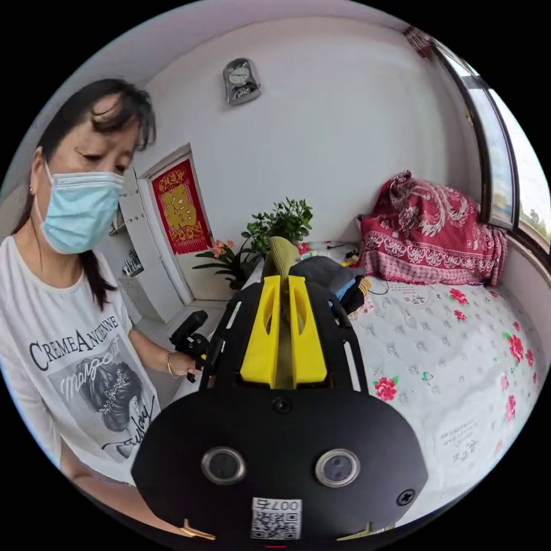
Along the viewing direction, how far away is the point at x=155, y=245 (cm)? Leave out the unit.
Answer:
147.5
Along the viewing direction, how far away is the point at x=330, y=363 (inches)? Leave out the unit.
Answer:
2.4
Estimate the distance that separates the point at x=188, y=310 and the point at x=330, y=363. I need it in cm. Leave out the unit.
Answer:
207.1
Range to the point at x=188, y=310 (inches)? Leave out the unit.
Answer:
70.1
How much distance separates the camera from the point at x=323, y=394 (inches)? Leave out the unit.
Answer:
1.8
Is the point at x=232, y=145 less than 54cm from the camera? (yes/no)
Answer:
No.
